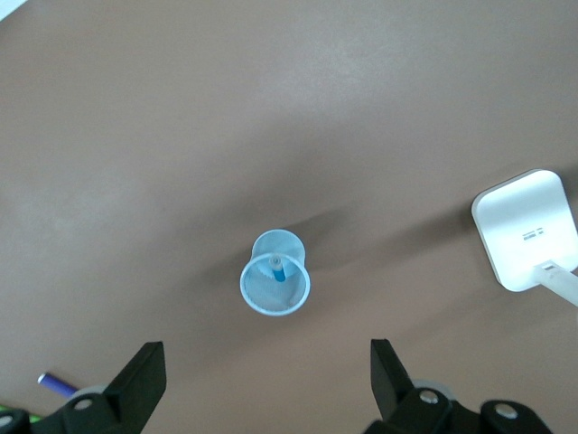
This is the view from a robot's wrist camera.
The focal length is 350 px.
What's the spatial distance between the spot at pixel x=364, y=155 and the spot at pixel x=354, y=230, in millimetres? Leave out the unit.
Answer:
112
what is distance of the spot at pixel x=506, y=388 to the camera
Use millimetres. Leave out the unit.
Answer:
597
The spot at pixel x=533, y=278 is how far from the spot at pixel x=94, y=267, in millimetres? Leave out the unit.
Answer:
678
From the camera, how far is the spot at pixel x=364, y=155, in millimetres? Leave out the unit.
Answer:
491
